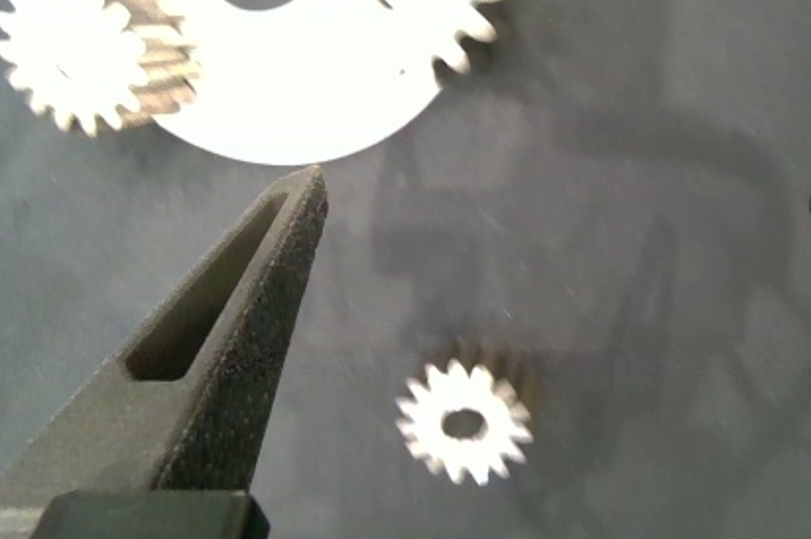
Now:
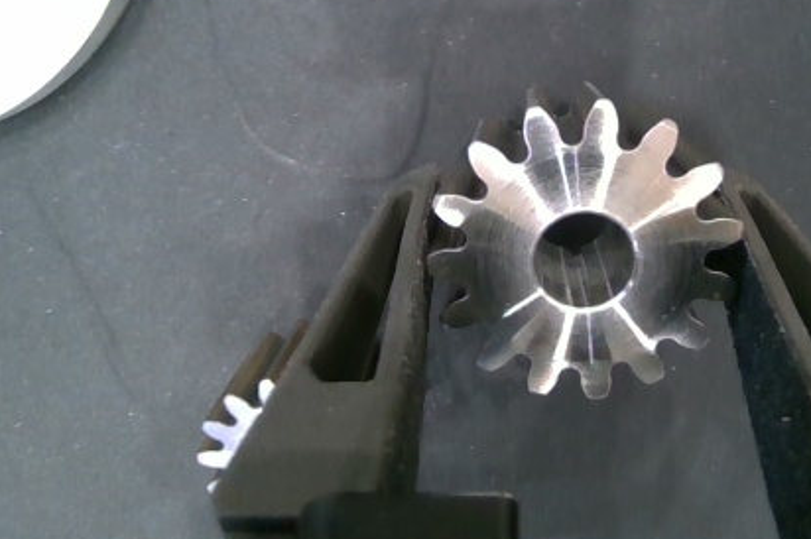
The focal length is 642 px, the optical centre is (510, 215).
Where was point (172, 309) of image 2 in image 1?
[387, 298]
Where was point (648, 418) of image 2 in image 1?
[691, 444]
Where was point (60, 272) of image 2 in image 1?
[323, 258]
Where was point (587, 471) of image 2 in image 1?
[639, 473]
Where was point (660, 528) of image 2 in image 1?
[682, 528]
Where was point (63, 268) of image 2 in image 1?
[326, 256]
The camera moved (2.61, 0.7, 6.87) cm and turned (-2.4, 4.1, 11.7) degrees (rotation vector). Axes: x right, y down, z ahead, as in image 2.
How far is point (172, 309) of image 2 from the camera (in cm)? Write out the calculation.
Match in image 1: (387, 298)
Lens distortion: small
Without the rotation = (387, 298) rotated by (2.4, -4.1, -11.7) degrees = (357, 300)
Shift in x = 357 - 172 = 185 px
Pixels from centre = 357 - 510 = -153 px
Depth = (focal length * move right - pixels from centre * move ahead) / shift = (642 * 2.61 - (-153) * 6.87) / 185 = (1675.62 - (-1051.11)) / 185 = 2726.73 / 185 = 14.7 cm
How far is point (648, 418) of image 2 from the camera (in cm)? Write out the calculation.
Match in image 1: (691, 444)
Lens distortion: small
Without the rotation = (691, 444) rotated by (2.4, -4.1, -11.7) degrees = (679, 375)
Shift in y = 375 - 418 = -43 px
Pixels from centre = 375 - 215 = 160 px
Depth = (focal length * move down - pixels from centre * move ahead) / shift = (642 * 0.7 - 160 * 6.87) / (-43) = (449.4 - 1099.2) / (-43) = -649.8 / (-43) = 15.1 cm
